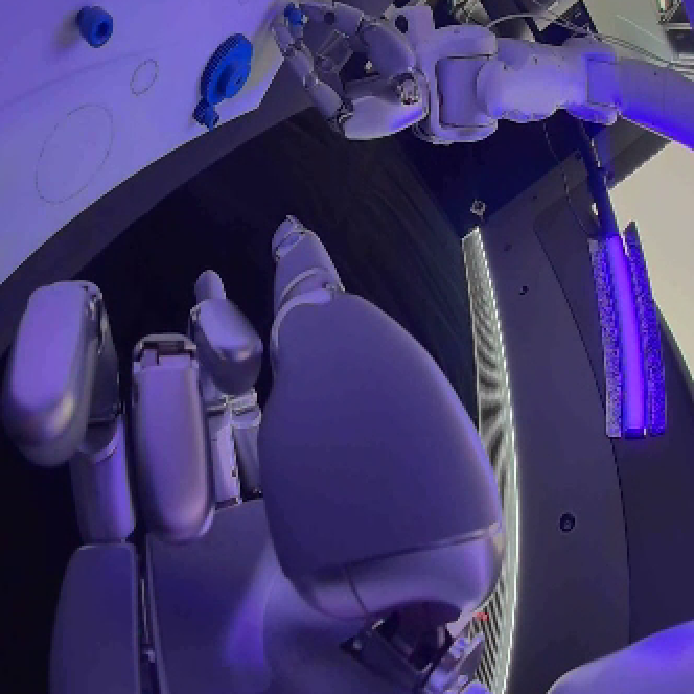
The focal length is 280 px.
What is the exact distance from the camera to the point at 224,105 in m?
0.26

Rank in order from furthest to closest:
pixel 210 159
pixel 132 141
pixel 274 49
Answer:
1. pixel 210 159
2. pixel 274 49
3. pixel 132 141

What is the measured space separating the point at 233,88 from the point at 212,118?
32 millimetres

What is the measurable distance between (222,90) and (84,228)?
172 mm

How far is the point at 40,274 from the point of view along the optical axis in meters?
0.14

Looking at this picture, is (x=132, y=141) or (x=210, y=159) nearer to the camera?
(x=132, y=141)

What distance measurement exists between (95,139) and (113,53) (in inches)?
2.14

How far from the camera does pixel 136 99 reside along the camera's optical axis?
0.13 metres

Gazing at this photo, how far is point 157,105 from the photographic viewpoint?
15.3 cm

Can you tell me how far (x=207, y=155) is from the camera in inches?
13.94

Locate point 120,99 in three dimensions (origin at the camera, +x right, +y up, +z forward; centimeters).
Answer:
(-14.0, 13.1, 11.3)

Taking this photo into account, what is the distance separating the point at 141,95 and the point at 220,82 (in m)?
0.09

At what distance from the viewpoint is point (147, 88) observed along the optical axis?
0.427 ft

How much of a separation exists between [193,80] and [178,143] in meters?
0.07

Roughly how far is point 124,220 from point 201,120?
13.3 cm

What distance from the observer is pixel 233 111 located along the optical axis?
11.54 inches

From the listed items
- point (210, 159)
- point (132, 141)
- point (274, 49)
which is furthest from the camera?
point (210, 159)

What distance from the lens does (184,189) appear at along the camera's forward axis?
1.106 ft

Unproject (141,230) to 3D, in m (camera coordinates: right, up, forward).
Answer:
(-0.246, 0.114, 0.268)

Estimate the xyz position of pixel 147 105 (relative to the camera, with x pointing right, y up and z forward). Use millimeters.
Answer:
(-142, 146, 142)

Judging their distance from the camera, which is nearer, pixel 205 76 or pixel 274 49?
pixel 205 76

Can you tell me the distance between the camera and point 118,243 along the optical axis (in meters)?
0.24
